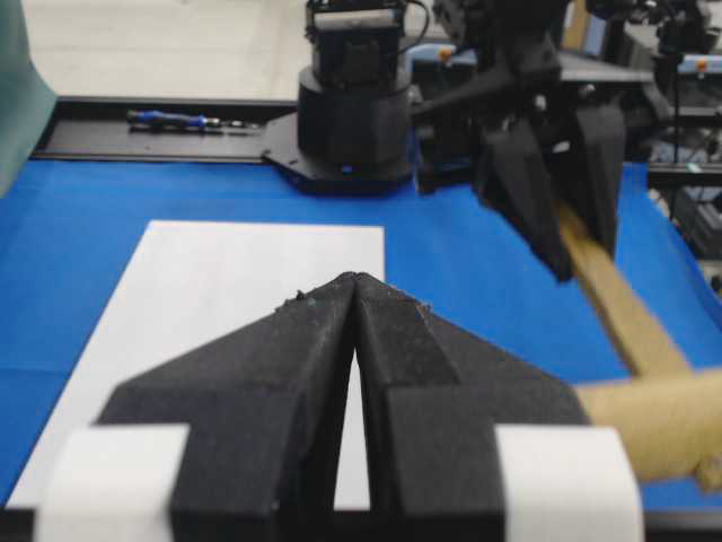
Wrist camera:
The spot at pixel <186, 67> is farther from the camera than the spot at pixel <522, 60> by 262.9 centimeters.
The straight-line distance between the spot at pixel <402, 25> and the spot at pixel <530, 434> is 65.1 centimeters.
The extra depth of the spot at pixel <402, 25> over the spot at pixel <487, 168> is 29.2 centimeters.
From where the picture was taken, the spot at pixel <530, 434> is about 7.4 centimeters away.
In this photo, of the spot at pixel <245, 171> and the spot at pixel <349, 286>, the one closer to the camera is the spot at pixel <349, 286>.
